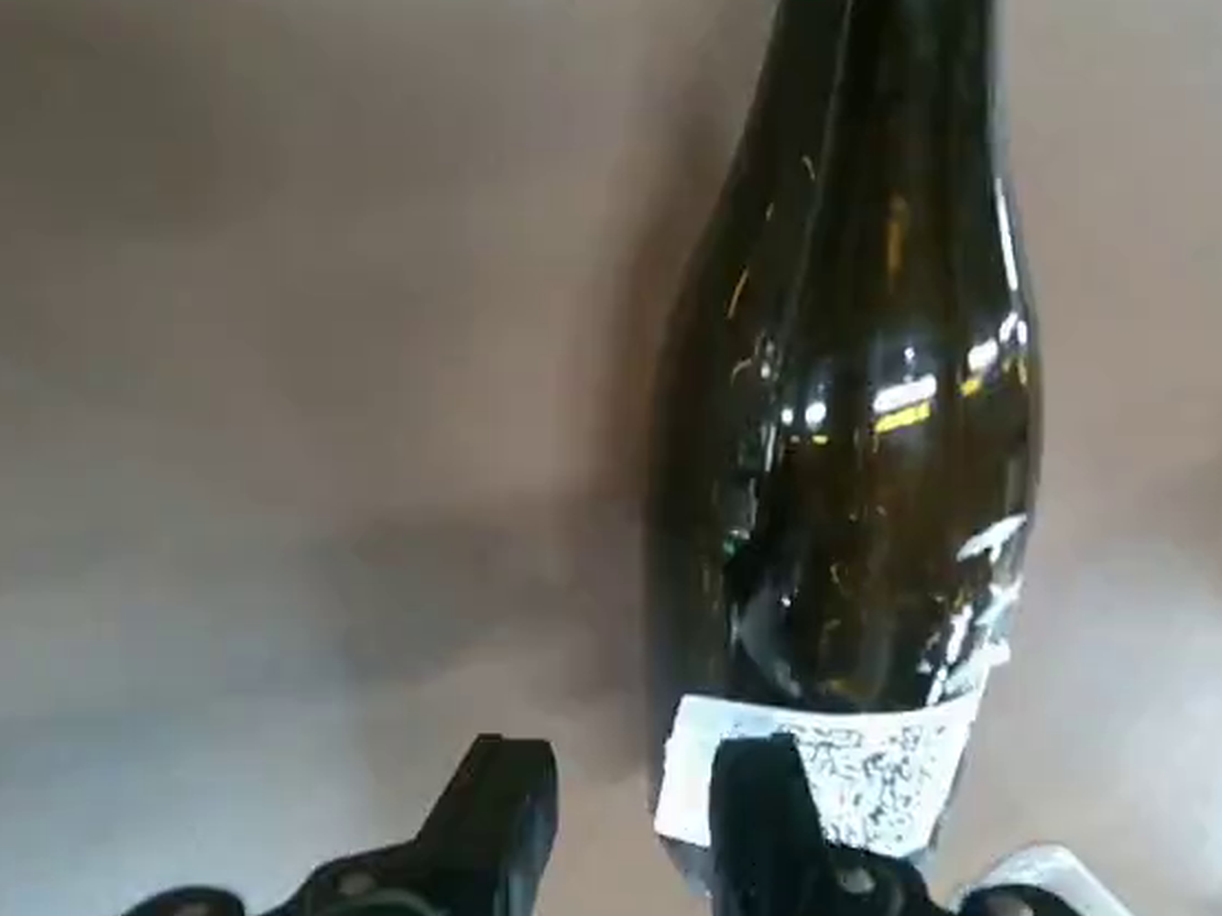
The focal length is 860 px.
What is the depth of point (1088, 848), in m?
0.51
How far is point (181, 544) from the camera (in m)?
0.17
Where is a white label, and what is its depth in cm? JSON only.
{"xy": [884, 769], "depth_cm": 18.1}
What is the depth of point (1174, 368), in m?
0.30
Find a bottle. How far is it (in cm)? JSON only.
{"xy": [844, 485], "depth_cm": 15.4}
